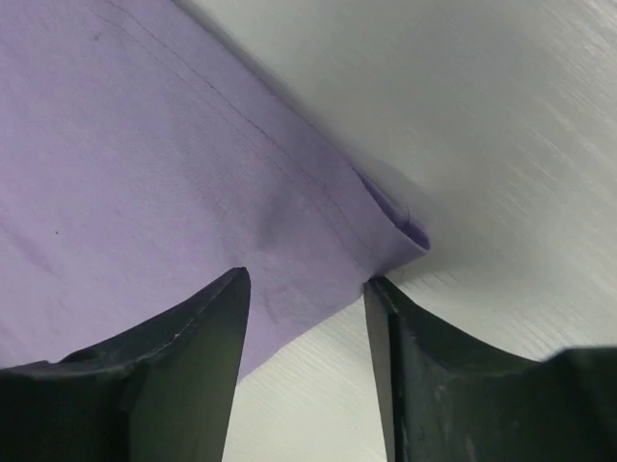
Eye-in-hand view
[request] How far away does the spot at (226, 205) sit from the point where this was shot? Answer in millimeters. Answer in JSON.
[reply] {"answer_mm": 154}
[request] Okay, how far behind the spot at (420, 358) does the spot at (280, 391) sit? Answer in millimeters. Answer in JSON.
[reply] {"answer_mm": 152}
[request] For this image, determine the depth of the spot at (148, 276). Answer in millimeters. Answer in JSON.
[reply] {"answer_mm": 205}
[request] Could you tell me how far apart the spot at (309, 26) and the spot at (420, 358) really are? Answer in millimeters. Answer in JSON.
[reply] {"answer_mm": 84}
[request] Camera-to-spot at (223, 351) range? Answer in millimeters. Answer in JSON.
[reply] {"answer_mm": 109}
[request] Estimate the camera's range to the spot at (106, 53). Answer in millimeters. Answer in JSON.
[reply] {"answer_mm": 135}
